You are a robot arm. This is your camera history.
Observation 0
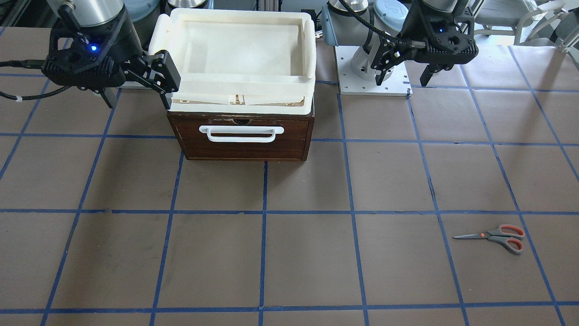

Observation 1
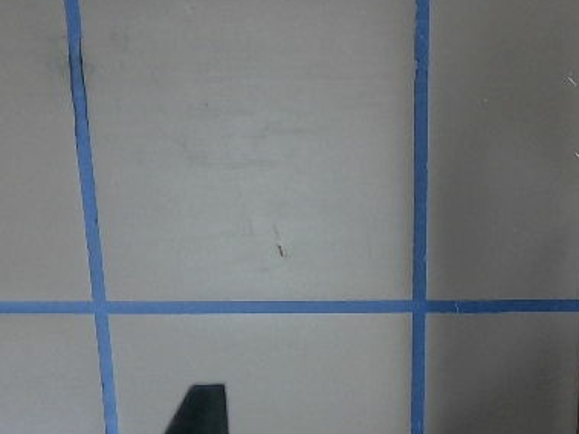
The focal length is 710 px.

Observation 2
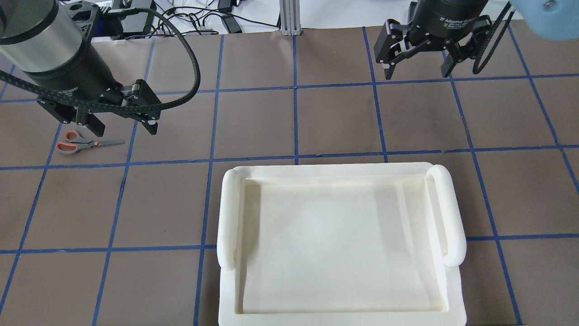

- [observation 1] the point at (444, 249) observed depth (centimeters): 50.5
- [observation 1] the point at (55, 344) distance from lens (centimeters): 55.8
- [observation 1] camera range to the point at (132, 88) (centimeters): 51.0
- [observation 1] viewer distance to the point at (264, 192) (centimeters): 51.4
